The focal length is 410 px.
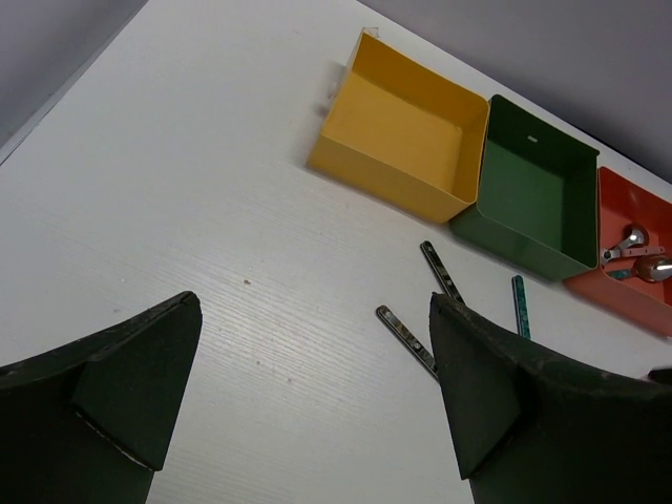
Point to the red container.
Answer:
[631,294]

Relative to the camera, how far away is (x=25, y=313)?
34.3cm

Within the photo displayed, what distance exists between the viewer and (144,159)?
42.8 centimetres

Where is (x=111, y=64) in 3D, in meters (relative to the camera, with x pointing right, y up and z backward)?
(-0.242, 0.214, -0.456)

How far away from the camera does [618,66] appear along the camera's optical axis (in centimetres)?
62.0

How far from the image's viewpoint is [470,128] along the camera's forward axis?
1.887 ft

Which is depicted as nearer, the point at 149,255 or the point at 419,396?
the point at 149,255

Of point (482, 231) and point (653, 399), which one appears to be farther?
point (482, 231)

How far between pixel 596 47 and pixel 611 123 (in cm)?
15.3

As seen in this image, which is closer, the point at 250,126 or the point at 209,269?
the point at 209,269

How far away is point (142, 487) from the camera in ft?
0.34

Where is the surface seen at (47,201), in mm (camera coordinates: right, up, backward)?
(-262, 51, -382)

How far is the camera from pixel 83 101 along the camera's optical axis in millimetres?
430

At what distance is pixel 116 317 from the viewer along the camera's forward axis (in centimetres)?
36.4

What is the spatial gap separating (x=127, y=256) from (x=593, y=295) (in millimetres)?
573

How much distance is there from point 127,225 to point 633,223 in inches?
28.54

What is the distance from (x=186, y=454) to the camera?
1.125ft

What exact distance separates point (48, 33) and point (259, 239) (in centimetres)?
32.7
